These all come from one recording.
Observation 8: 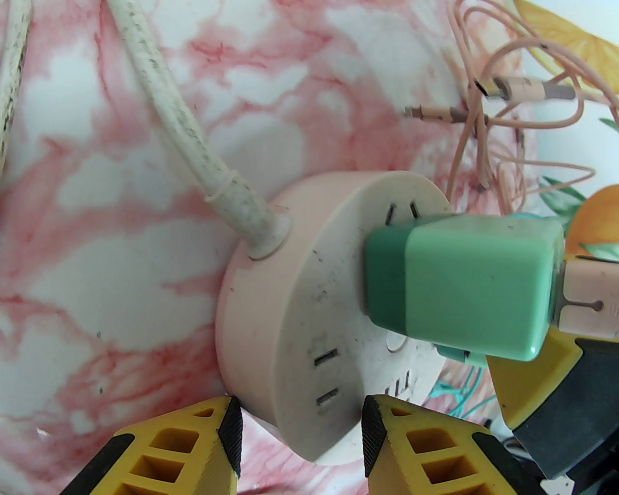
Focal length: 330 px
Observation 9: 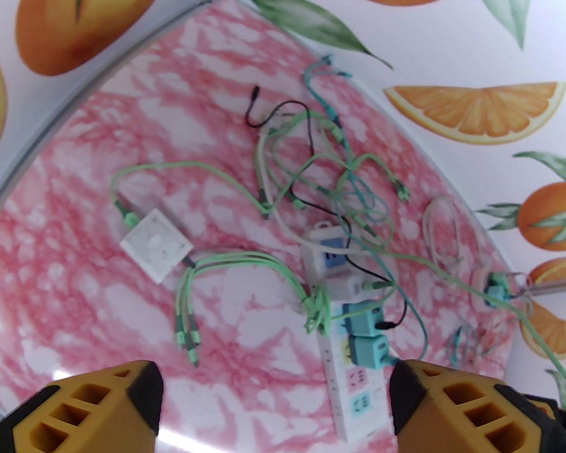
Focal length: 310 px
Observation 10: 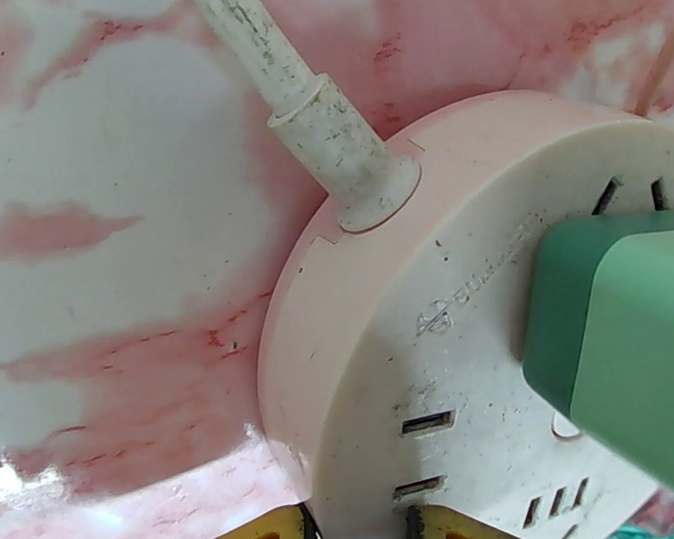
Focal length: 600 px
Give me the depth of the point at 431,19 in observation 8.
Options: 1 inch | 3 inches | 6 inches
6 inches
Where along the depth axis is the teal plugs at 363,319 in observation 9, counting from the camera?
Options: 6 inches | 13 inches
13 inches
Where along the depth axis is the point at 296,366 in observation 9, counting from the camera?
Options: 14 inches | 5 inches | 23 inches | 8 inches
14 inches
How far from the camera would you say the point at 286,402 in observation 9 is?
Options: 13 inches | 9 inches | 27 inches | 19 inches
13 inches
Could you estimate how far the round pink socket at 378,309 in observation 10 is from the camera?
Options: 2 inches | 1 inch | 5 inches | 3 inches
3 inches
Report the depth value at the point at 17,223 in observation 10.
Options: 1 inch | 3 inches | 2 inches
3 inches
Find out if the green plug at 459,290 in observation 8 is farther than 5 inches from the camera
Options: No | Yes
No
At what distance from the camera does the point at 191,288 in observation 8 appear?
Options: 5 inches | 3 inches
3 inches
